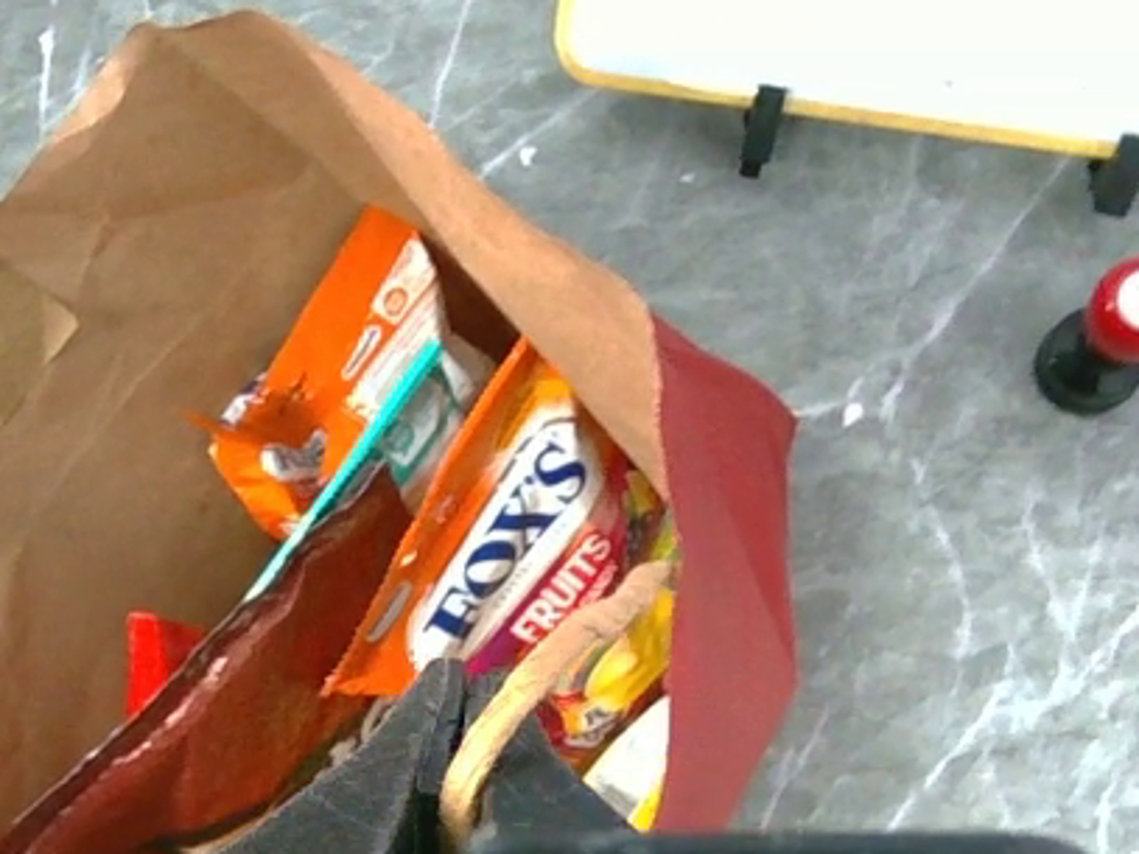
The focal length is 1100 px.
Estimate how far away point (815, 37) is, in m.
0.458
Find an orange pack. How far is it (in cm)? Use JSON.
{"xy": [370, 315], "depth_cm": 39.1}
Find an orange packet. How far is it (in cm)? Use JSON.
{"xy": [513, 544], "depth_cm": 36.4}
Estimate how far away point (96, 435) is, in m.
0.360
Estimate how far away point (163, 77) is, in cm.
29.7
